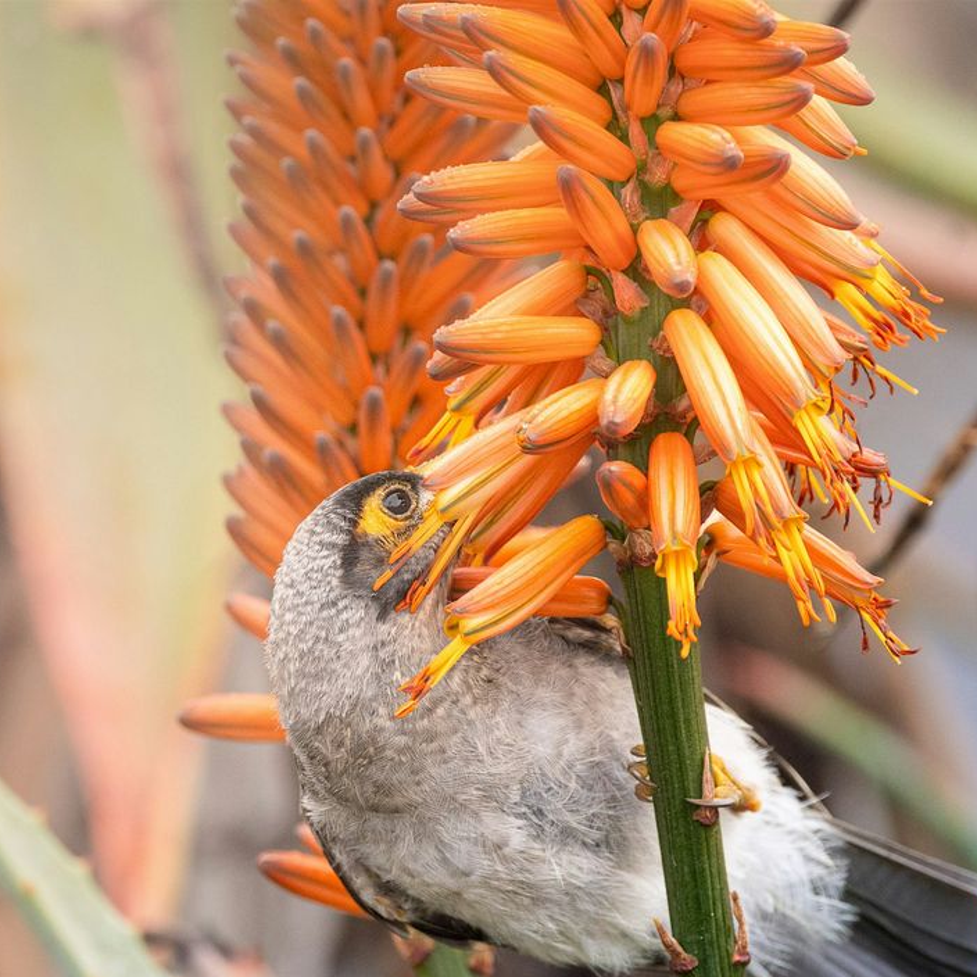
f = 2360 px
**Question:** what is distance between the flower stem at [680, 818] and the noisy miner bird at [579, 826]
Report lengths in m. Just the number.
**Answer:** 0.126

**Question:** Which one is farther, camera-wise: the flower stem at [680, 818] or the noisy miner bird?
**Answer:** noisy miner bird

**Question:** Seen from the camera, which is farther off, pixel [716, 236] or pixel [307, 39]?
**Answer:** pixel [307, 39]

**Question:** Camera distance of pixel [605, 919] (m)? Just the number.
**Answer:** 0.587

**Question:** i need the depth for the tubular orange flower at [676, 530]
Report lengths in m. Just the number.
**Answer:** 0.430

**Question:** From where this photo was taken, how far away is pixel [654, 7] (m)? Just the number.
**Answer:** 0.436

